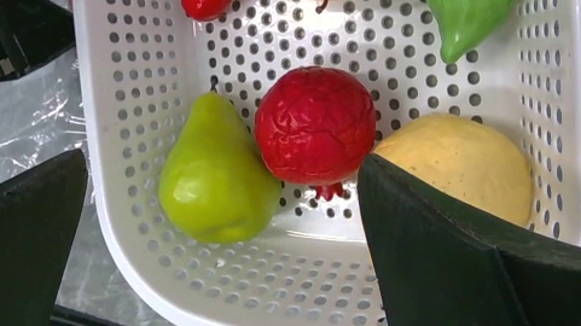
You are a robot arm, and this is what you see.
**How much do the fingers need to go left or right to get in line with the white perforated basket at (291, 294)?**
Right by 0.036 m.

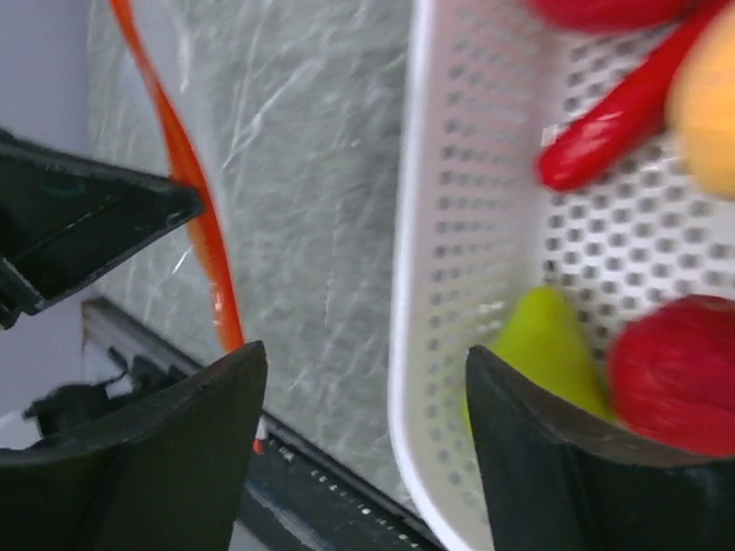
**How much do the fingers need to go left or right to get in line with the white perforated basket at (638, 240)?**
Right by 0.129 m.

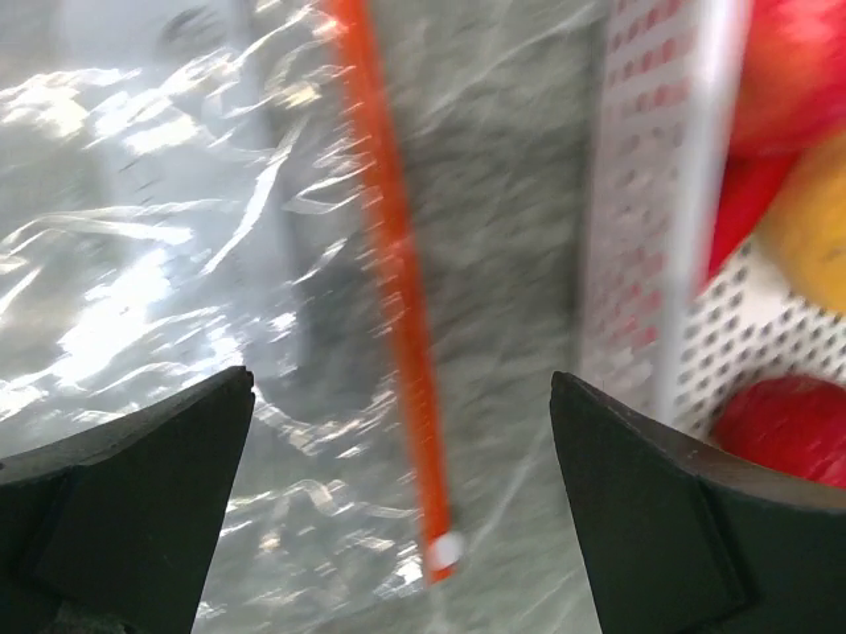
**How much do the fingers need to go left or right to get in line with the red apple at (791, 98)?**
Right by 0.117 m.

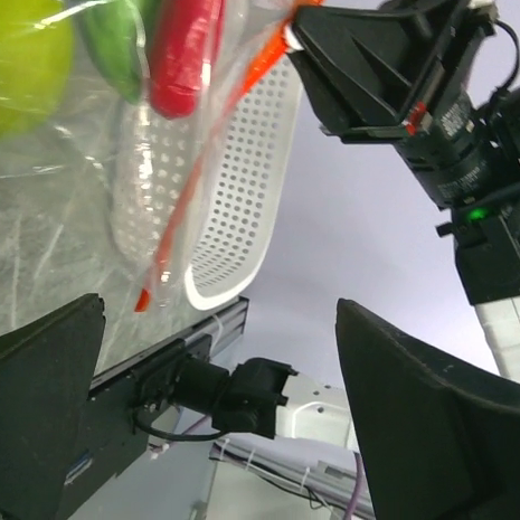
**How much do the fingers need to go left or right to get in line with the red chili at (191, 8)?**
Left by 0.013 m.

